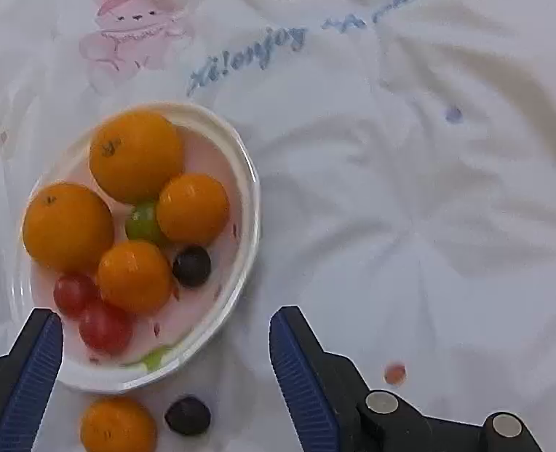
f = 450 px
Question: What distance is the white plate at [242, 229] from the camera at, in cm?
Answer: 24.5 cm

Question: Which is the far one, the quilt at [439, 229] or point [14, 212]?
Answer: point [14, 212]

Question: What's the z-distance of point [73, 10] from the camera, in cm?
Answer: 38.0 cm

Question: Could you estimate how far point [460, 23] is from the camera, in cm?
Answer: 22.9 cm

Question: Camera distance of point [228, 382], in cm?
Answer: 23.2 cm

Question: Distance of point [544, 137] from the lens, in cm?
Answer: 19.9 cm

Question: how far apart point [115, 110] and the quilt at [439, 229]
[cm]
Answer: 25.5 cm

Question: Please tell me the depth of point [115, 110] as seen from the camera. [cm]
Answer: 33.0 cm

